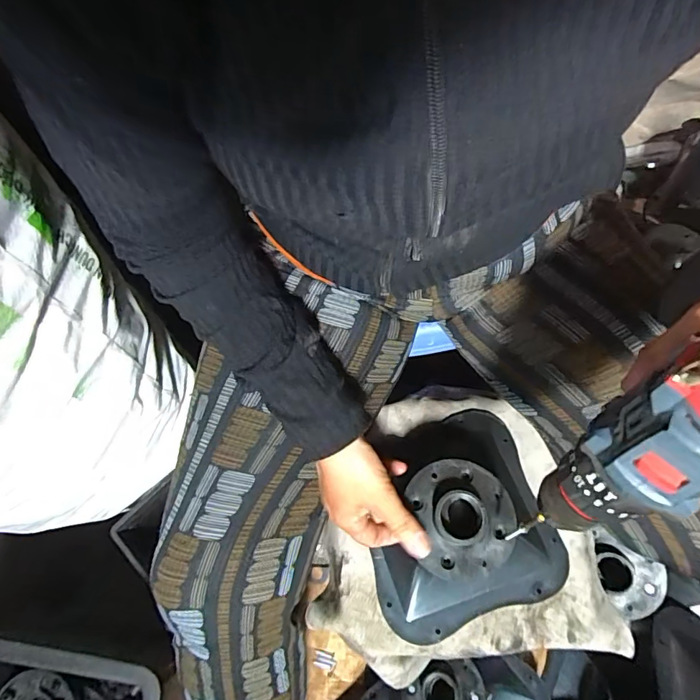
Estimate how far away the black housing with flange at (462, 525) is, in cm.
42.3
